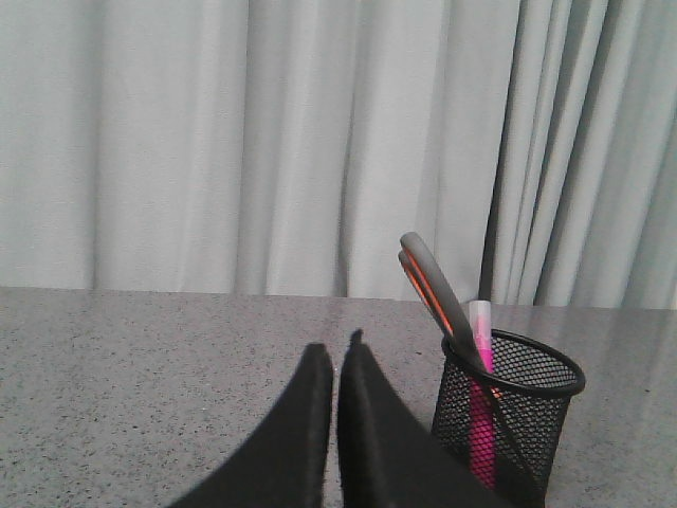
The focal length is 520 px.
Q1. What is the distance between the surface at (654, 233) and the surface at (656, 217), measured point to point? I need it in centimetres.
A1. It's about 3 centimetres.

Q2. Need to know the nearer one: the surface at (656, 217) or the surface at (47, 191).
A2. That would be the surface at (47, 191).

Q3. I'm wondering how far the surface at (597, 314) is from the surface at (518, 272). I need it in centimetres.
A3. approx 14 centimetres

